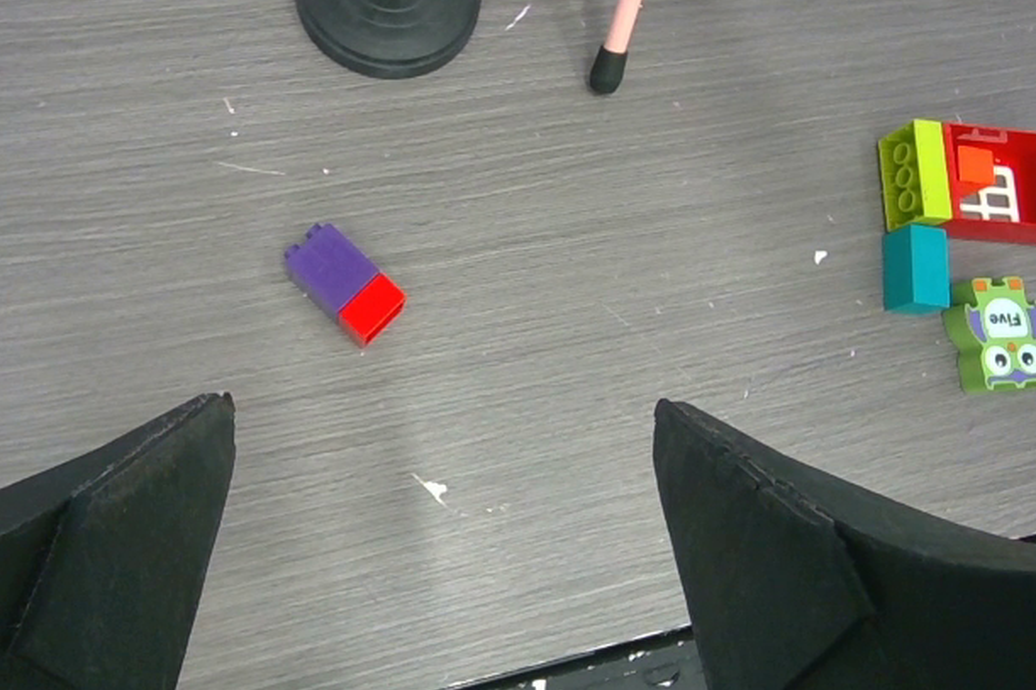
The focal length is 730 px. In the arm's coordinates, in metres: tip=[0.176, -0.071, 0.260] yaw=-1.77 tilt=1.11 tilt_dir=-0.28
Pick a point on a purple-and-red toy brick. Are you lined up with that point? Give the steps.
Purple-and-red toy brick: pixel (343, 283)
Going straight down, the gripper lands at: (377, 460)
Error right in the picture ≈ -0.021 m
Error up in the picture ≈ 0.088 m
Picture right, in the arm's axes = (cos(yaw), sin(yaw)) = (cos(-1.77), sin(-1.77)) = (-0.198, -0.980)
Picture up, in the arm's axes = (-sin(yaw), cos(yaw)) = (0.980, -0.198)
Move = error right × picture right + error up × picture up = -0.021 × (-0.198, -0.980) + 0.088 × (0.980, -0.198) = (0.090, 0.003) m
Goal = tip + move = (0.176, -0.071) + (0.090, 0.003) = (0.266, -0.068) m
Distance to move = √(0.090² + 0.003²) = 0.090 m
Lined up (within 0.02 m)? 0.090 ≥ 0.02, so no
